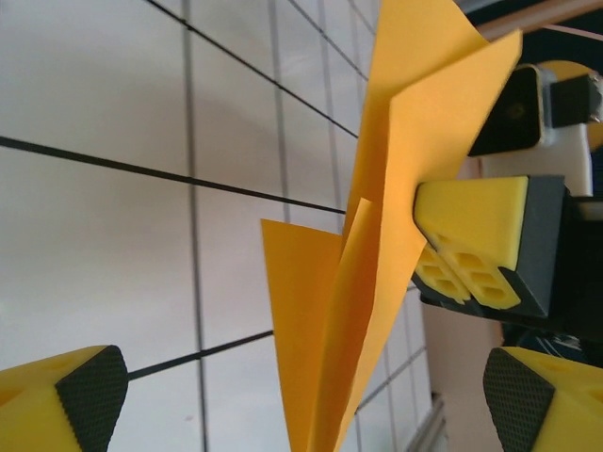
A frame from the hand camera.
Relative to my fingers, the paper seen at (436, 80) is on my right.
To be level with the paper seen at (436, 80), the gripper must still advance 0.079m.
